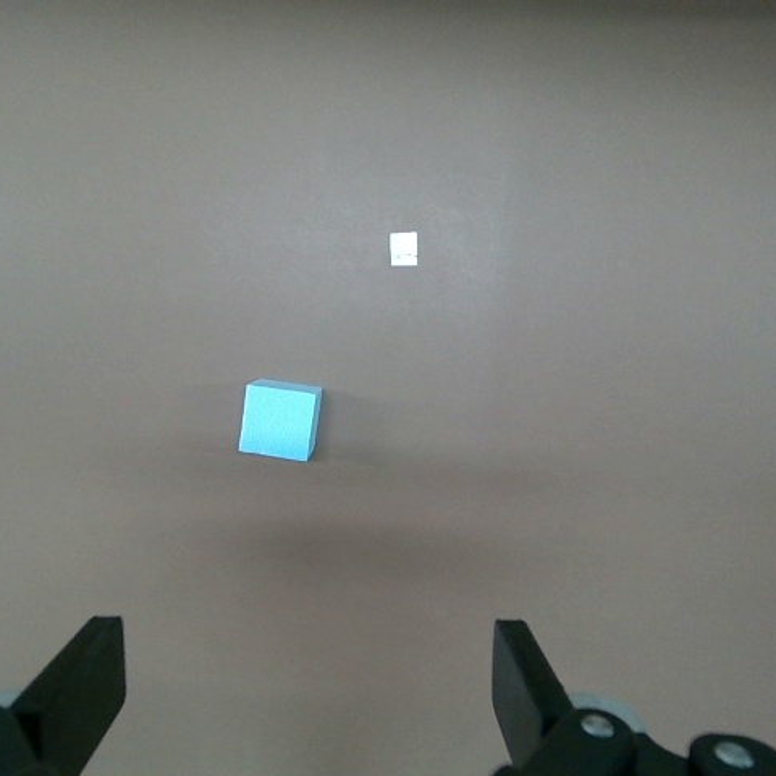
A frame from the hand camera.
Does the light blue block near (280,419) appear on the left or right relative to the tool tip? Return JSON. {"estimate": "left"}
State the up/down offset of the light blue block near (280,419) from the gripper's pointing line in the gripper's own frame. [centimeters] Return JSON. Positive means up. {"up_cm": 0.9}
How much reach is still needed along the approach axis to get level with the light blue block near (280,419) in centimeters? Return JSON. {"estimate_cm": 37.4}
